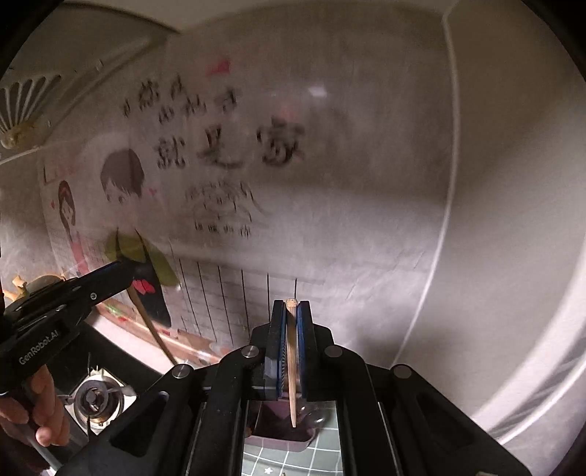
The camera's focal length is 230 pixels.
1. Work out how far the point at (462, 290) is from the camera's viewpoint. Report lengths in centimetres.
17.3
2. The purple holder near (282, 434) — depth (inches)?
10.8
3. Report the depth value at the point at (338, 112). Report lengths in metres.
0.210
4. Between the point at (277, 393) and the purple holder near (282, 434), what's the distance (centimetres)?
32.4
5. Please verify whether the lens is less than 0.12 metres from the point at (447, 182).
no
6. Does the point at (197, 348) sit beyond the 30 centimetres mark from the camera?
yes
